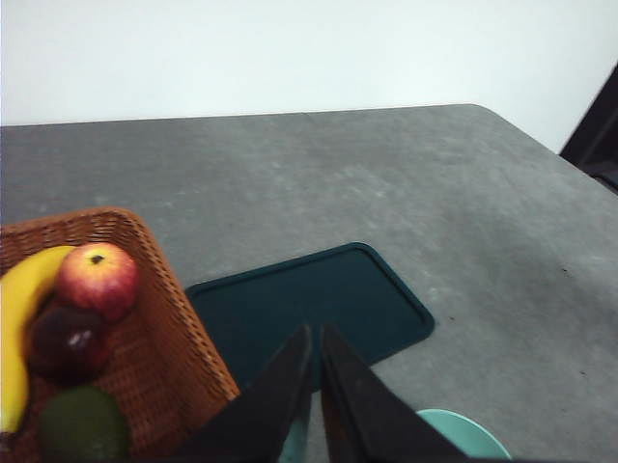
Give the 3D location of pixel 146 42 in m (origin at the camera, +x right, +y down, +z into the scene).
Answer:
(-0.244, -0.272, 0.632)

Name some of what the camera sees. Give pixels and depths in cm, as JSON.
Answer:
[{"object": "basket", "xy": [175, 329], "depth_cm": 38.8}, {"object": "avocado", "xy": [82, 424], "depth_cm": 30.5}]

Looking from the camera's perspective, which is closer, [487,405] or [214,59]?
[487,405]

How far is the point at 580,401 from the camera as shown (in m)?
0.496

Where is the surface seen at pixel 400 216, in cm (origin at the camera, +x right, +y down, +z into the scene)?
(13.1, -2.4, 68.5)

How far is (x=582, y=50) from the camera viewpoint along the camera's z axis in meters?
1.218

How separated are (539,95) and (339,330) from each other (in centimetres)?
111.0

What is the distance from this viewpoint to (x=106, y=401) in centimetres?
32.4

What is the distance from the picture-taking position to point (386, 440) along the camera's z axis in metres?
0.070

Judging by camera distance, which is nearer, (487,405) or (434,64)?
(487,405)

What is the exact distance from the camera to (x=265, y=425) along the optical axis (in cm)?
7.5

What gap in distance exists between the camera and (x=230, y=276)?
1.647 feet

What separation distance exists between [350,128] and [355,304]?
459mm

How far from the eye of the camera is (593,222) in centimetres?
82.6

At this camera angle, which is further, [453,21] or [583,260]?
[453,21]

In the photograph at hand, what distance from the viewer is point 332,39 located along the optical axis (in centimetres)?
79.1

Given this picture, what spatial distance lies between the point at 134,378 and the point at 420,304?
33.0cm
